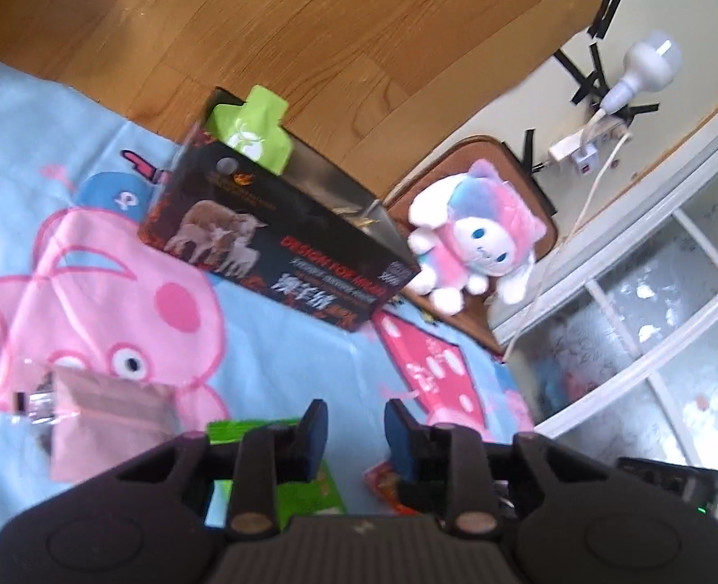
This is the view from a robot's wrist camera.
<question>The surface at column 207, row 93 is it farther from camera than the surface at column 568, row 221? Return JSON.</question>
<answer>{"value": false}</answer>
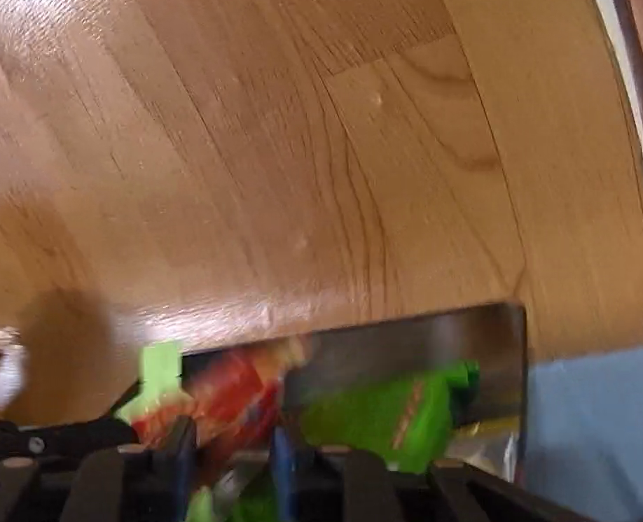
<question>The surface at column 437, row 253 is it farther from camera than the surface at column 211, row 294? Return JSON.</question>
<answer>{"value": false}</answer>
